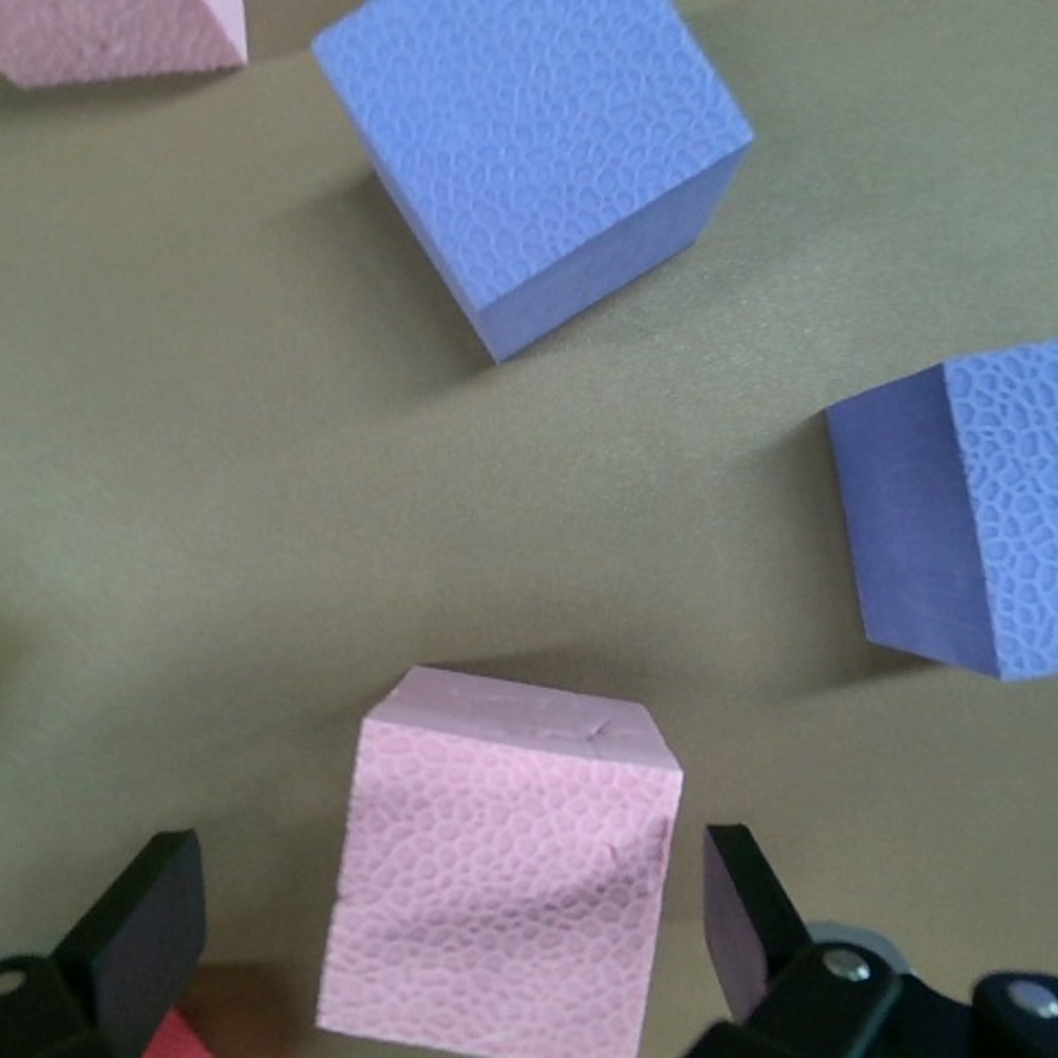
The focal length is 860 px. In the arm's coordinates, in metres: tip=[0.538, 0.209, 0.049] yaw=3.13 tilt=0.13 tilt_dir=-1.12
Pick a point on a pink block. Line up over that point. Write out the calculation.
Pink block: pixel (512, 814)
Spot straight below the gripper: (453, 843)
Gap right in the image ≈ 0.011 m
Gap up in the image ≈ 0.008 m
Image right, in the arm's axes = (cos(yaw), sin(yaw)) = (cos(3.13), sin(3.13)) = (-1.000, 0.012)
Image up, in the arm's axes = (-sin(yaw), cos(yaw)) = (-0.012, -1.000)
Move = gap right × image right + gap up × image up = 0.011 × (-1.000, 0.012) + 0.008 × (-0.012, -1.000) = (-0.011, -0.008) m
New position = tip + move = (0.538, 0.209) + (-0.011, -0.008) = (0.527, 0.201) m
Distance to move = √((-0.011)² + (-0.008)²) = 0.014 m
Lined up already (within 0.02 m)? 0.014 < 0.02, so yes
